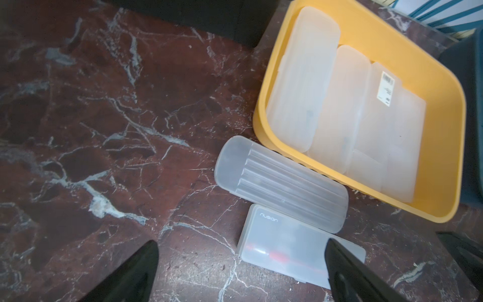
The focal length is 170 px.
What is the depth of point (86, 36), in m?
0.222
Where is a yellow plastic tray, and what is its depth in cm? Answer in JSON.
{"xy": [366, 33], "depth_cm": 28.0}
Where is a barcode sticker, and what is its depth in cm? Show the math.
Position in the image: (386, 85)
Opposite edges: (382, 102), (389, 75)
Size in pixels = √((389 - 382)² + (102 - 75)²) = 28 px
True size ≈ 5.3 cm
Distance from the camera = focal length · true size / size in pixels = 170 · 5.3 / 28 = 32.2 cm
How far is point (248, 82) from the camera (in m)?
0.274
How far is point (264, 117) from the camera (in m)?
0.195
